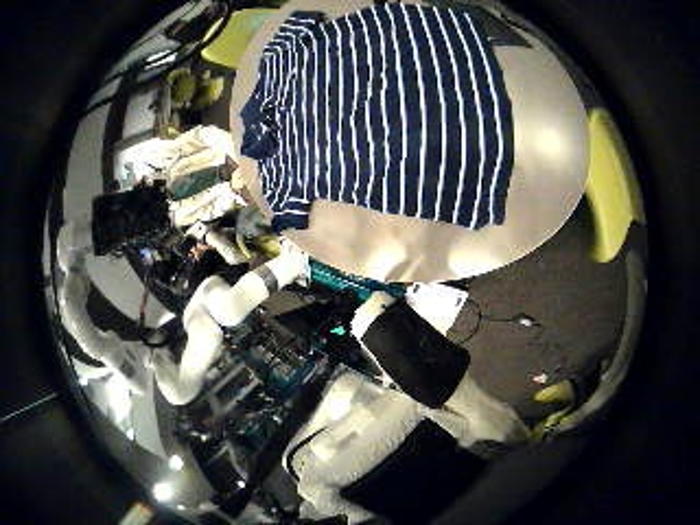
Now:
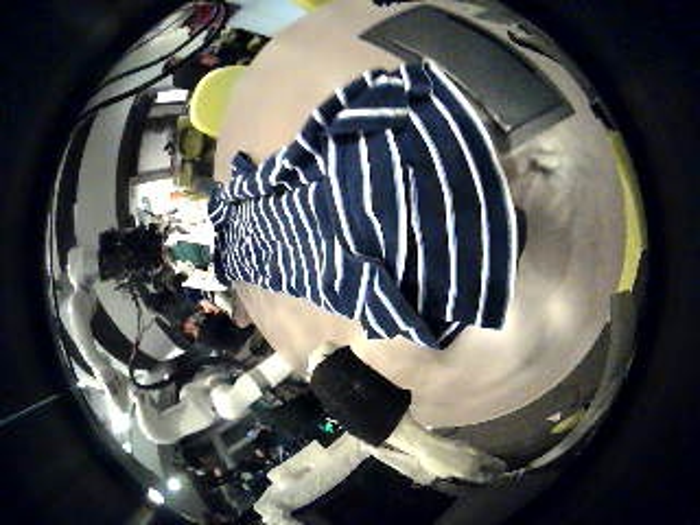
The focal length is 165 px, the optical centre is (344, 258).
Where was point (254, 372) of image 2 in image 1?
[263, 269]
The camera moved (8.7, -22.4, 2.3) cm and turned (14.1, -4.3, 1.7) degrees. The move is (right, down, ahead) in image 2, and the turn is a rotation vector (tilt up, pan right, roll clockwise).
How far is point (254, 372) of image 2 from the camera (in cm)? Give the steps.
In image 1: (263, 269)
Lens distortion: too large to triangulate
Depth ≈ 43.5 cm
